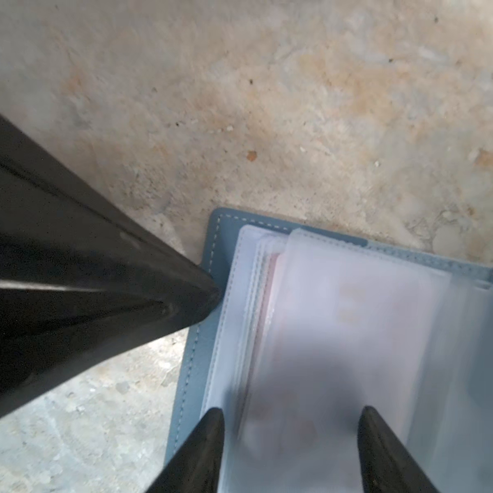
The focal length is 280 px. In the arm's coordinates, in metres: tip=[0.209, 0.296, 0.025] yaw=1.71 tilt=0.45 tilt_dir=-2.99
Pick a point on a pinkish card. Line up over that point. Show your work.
Pinkish card: at (354, 308)
Going straight down, the gripper lands at: (282, 421)
Offset right in the picture ≈ 0.025 m
Offset up in the picture ≈ 0.037 m
Picture right, in the arm's axes = (cos(yaw), sin(yaw)) = (cos(1.71), sin(1.71)) = (-0.139, 0.990)
Picture up, in the arm's axes = (-sin(yaw), cos(yaw)) = (-0.990, -0.139)
Move = offset right · picture right + offset up · picture up = 0.025 · (-0.139, 0.990) + 0.037 · (-0.990, -0.139) = (-0.040, 0.020) m
Goal = tip + move = (0.209, 0.296) + (-0.040, 0.020) = (0.169, 0.316) m
Length of the move = √((-0.040)² + 0.020²) = 0.045 m
Lined up before the move (within 0.02 m)? 0.045 ≥ 0.02, so no
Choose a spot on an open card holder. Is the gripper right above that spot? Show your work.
Open card holder: at (211, 239)
Going straight down, the gripper lands at: (282, 421)
Offset right in the picture ≈ -0.026 m
Offset up in the picture ≈ 0.059 m
Picture right, in the arm's axes = (cos(yaw), sin(yaw)) = (cos(1.71), sin(1.71)) = (-0.139, 0.990)
Picture up, in the arm's axes = (-sin(yaw), cos(yaw)) = (-0.990, -0.139)
Move = offset right · picture right + offset up · picture up = -0.026 · (-0.139, 0.990) + 0.059 · (-0.990, -0.139) = (-0.055, -0.034) m
Goal = tip + move = (0.209, 0.296) + (-0.055, -0.034) = (0.154, 0.262) m
Length of the move = √((-0.055)² + (-0.034)²) = 0.065 m
Lined up (within 0.02 m)? 0.065 ≥ 0.02, so no
